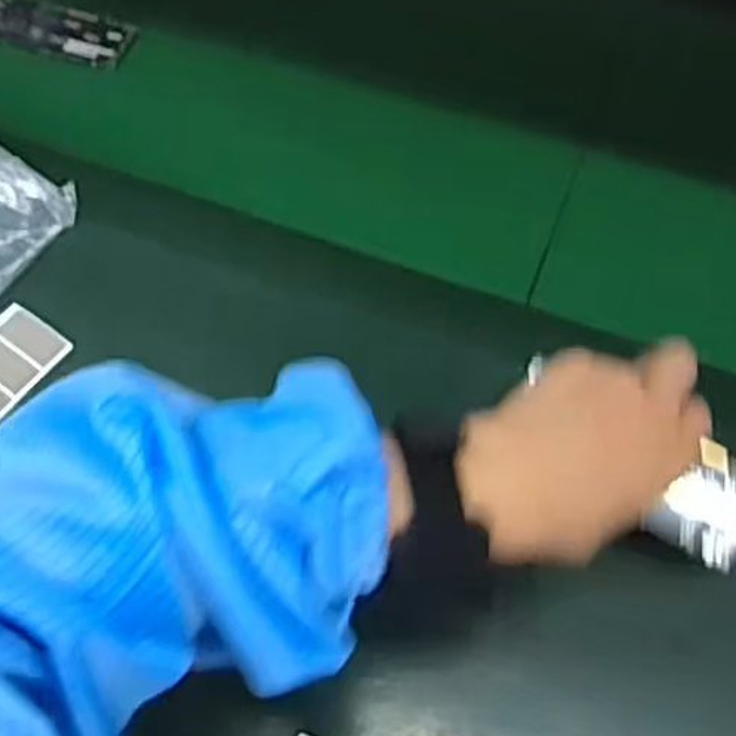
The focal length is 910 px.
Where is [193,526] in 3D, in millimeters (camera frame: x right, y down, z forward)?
(-55, 51, 286)

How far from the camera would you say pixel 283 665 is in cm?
29.3

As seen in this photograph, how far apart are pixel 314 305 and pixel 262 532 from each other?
0.979 feet

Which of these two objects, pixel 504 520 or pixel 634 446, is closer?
pixel 504 520

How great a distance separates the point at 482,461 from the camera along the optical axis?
31.5cm

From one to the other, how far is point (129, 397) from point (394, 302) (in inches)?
11.25

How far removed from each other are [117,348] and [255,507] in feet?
0.95

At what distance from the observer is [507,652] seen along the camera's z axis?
43.7 cm

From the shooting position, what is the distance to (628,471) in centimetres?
35.8

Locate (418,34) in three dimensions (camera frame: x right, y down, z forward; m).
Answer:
(0.041, -0.266, 0.747)

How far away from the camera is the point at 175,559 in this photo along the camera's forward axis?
0.29 meters

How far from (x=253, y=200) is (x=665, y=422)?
0.46 m

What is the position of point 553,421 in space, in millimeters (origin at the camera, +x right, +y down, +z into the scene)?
(69, 21, 334)

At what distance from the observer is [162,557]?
284 mm

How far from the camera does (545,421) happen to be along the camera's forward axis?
332mm

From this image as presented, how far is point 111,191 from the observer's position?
57.5 centimetres

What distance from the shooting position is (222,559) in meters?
0.28

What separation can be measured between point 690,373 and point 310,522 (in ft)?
0.65

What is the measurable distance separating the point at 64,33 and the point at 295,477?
494mm
